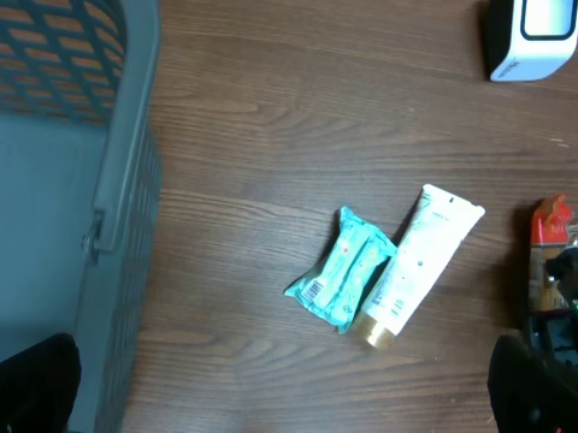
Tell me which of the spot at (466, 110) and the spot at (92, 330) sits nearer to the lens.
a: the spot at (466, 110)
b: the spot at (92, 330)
b

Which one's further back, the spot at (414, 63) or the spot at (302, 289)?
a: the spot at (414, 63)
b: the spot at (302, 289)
a

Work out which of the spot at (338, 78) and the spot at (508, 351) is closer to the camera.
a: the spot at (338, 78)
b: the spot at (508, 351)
b

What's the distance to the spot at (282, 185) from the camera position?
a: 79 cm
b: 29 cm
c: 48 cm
c

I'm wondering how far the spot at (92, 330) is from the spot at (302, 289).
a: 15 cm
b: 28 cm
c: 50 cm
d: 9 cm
b

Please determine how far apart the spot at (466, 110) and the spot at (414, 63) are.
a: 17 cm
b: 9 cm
b

